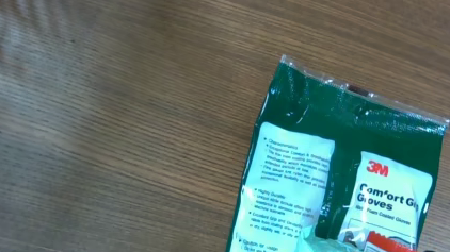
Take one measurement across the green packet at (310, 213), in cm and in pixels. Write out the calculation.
True span ≈ 12.8 cm
Edges: (237, 196), (418, 238)
Apparent span = sqrt((418 - 237)^2 + (238 - 196)^2) = 186 px
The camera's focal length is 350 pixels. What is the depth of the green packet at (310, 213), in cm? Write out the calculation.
Depth = focal length * true span / apparent span = 350 * 12.8 / 186 = 24.1 cm
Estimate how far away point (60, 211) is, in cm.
21.4
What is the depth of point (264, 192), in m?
0.22
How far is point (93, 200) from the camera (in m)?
0.22
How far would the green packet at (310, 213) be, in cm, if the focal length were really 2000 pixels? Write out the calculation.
Depth = focal length * true span / apparent span = 2000 * 12.8 / 186 = 137.6 cm
